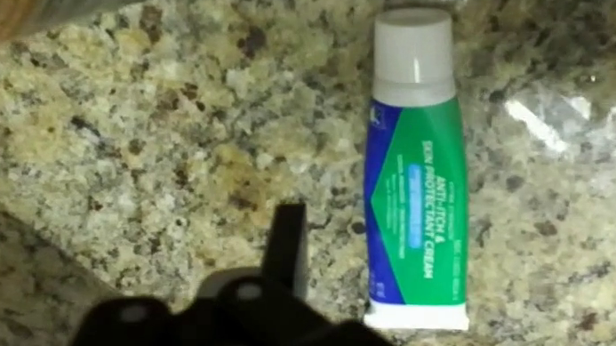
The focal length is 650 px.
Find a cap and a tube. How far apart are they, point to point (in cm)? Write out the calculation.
Cap: at (412, 29), depth ≈ 18.4 cm
Tube: at (416, 194), depth ≈ 20.4 cm
Offset in the image plane ≈ 4.8 cm
Depth offset = 20.4 − 18.4 = 2.0 cm
Distance = √(offset in the image plane² + depth offset²) = √(4.8² + 2.0²) = 5.2 cm
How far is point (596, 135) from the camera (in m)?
0.20
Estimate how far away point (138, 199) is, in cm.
24.0
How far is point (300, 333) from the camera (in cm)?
10.0
